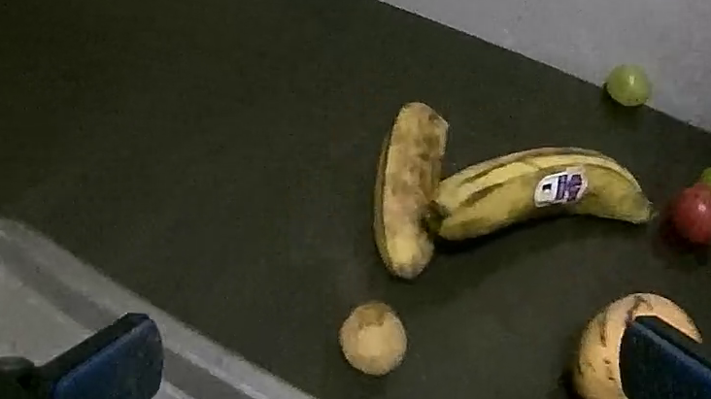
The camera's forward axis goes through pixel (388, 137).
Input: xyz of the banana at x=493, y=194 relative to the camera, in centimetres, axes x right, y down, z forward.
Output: 4.1, 2.0, 30.4
